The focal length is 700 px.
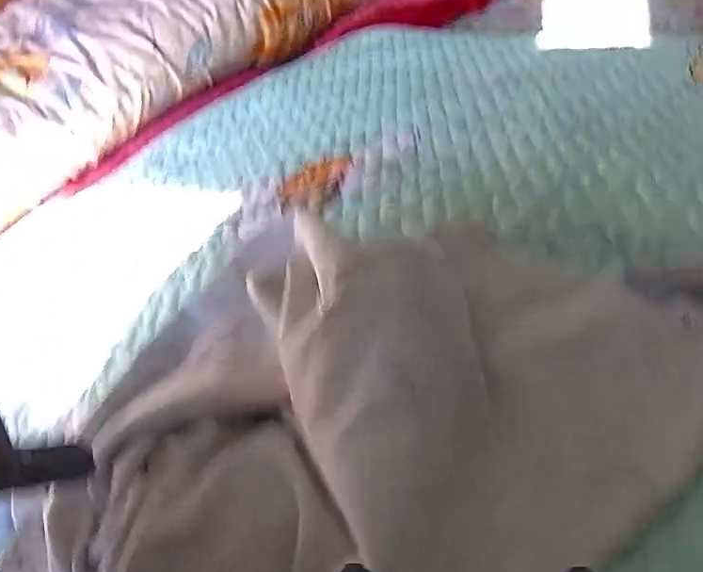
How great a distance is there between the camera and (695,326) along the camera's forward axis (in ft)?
0.86

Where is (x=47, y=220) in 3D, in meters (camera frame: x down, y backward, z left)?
(-0.079, -0.687, 0.319)

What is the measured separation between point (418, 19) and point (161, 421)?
0.72 m

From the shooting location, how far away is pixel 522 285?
0.29m

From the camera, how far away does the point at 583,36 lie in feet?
2.20

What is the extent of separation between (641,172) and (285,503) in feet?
0.99

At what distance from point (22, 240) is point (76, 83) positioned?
18.3cm

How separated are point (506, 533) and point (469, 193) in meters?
0.27

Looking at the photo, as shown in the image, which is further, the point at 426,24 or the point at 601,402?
the point at 426,24

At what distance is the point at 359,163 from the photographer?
525mm

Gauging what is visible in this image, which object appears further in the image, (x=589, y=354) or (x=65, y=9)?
(x=65, y=9)

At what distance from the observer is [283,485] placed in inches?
8.65

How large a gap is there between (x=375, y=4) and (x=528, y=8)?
0.650ft

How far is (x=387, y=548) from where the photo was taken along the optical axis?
194 millimetres

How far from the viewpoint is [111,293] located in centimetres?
48.7

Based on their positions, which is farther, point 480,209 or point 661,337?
point 480,209

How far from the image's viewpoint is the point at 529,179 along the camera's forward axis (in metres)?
0.43

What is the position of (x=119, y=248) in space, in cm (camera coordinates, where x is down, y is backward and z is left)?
(-3.5, -54.8, 18.9)

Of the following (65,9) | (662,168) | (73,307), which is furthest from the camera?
(65,9)

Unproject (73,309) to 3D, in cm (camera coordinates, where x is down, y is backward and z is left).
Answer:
(1.0, -49.0, 20.5)

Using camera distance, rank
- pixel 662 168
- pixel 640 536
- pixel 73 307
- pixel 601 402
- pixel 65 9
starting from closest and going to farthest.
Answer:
pixel 640 536 < pixel 601 402 < pixel 662 168 < pixel 73 307 < pixel 65 9

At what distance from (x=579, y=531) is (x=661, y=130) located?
0.33 metres

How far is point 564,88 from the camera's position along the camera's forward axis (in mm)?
547
